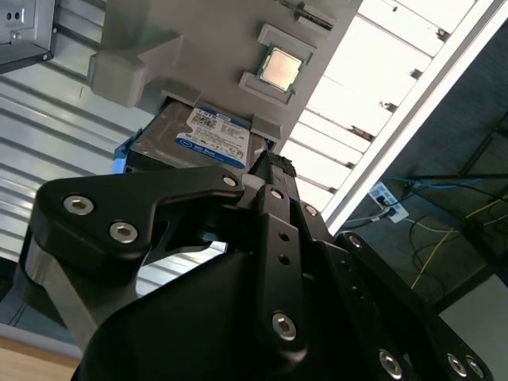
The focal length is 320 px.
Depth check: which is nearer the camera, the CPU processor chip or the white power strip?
the CPU processor chip

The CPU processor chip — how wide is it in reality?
1.4 inches

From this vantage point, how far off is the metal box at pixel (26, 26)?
11.5 inches

